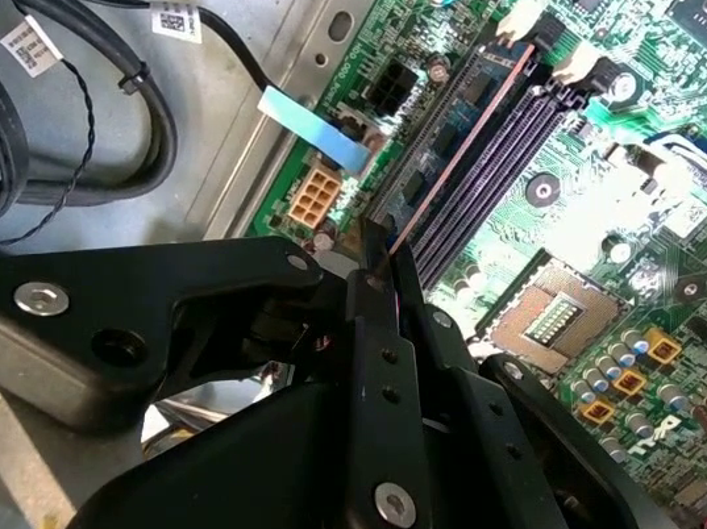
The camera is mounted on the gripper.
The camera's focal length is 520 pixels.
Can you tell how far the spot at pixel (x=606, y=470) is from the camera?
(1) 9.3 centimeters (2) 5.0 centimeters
(1)

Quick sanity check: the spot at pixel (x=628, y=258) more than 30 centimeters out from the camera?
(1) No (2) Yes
(1)

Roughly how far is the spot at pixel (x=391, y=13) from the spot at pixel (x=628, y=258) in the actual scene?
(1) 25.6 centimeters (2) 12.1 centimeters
(2)

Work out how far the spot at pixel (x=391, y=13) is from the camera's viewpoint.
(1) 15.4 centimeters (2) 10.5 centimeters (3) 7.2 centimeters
(1)

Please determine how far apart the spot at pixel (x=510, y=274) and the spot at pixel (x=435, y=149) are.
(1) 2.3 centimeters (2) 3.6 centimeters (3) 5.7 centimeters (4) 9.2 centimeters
(3)

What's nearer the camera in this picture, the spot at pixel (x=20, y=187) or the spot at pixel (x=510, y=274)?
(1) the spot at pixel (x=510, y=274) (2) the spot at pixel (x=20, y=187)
(2)

